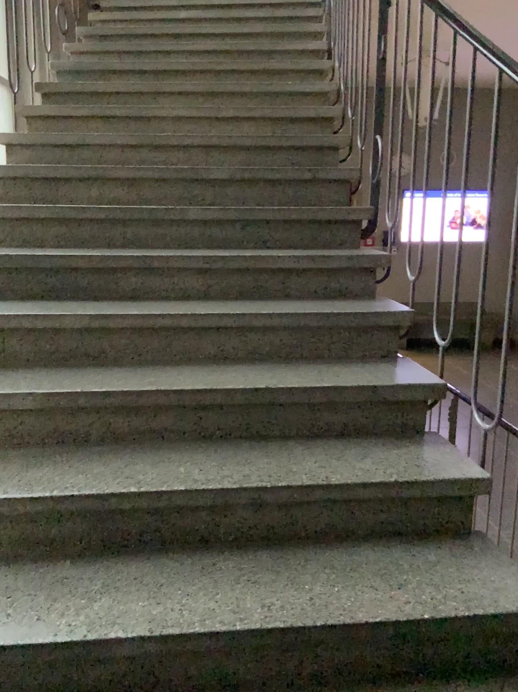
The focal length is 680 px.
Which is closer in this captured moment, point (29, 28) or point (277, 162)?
point (277, 162)

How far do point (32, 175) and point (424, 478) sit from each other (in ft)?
6.73

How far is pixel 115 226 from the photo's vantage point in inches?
102

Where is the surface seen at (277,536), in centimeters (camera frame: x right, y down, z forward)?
(5, 45, 161)

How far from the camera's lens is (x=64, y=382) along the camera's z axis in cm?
184

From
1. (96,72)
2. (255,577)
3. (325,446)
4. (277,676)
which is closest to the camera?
(277,676)

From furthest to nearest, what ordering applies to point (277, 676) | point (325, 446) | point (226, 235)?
point (226, 235), point (325, 446), point (277, 676)

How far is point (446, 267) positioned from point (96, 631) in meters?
1.38

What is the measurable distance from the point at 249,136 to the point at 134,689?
252cm

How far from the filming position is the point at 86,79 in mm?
3790

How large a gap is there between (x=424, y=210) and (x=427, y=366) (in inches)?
18.7

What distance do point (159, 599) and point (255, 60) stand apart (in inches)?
135

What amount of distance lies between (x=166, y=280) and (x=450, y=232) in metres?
0.98

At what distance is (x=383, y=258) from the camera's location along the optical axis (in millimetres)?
2432

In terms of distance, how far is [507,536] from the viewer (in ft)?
5.62

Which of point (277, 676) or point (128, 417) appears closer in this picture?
point (277, 676)

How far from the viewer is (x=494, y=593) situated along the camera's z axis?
1399mm

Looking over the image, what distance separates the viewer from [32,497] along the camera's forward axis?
150 cm

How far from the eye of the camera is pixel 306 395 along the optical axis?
6.12ft

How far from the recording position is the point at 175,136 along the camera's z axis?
3.20m

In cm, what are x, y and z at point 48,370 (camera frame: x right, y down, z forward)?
(-60, 7, 192)

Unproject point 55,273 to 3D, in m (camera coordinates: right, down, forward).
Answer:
(-0.72, -0.25, 2.36)

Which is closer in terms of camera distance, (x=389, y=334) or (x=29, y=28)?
(x=389, y=334)
